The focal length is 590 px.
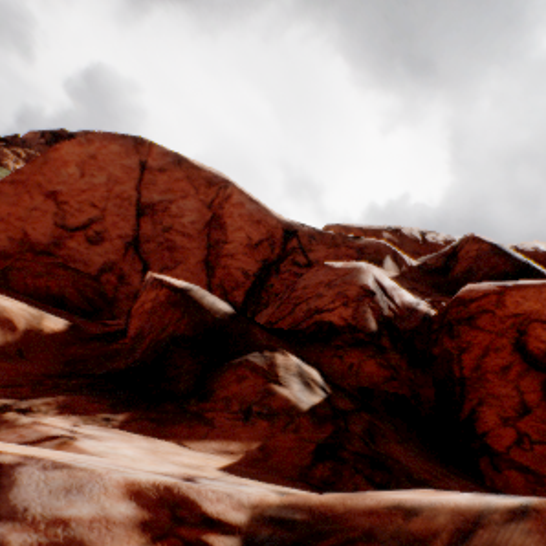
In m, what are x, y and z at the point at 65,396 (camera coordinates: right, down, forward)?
(-4.06, 2.48, 11.49)

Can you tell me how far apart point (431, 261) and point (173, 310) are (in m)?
16.5

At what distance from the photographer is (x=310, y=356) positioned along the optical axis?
15507 mm

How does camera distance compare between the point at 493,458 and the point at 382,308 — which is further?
the point at 382,308

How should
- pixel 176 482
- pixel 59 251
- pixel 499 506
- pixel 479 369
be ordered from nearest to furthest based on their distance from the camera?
pixel 499 506 → pixel 176 482 → pixel 479 369 → pixel 59 251

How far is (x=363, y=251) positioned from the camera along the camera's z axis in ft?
77.0

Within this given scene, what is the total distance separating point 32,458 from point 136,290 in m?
20.3

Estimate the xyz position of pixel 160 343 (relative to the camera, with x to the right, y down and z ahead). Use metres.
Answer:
(-2.74, 1.81, 14.44)

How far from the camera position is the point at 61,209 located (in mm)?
26766

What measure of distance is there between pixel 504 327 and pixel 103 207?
19.0 meters

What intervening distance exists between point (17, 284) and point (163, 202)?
7.28 m

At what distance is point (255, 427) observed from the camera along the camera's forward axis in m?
10.8

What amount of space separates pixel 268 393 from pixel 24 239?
1779cm

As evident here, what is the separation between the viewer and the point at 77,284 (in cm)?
2440

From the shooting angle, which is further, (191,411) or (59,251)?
(59,251)

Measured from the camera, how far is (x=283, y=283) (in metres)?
23.1

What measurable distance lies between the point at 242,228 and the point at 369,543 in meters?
21.3

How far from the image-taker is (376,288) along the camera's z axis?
1807 centimetres

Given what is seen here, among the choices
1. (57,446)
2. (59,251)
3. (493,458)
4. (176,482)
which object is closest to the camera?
(176,482)

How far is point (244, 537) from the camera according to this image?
461cm

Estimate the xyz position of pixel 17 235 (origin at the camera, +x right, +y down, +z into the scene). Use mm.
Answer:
(-10730, -1402, 25671)

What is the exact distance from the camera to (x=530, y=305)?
13.7m

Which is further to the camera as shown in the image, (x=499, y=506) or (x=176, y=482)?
(x=176, y=482)
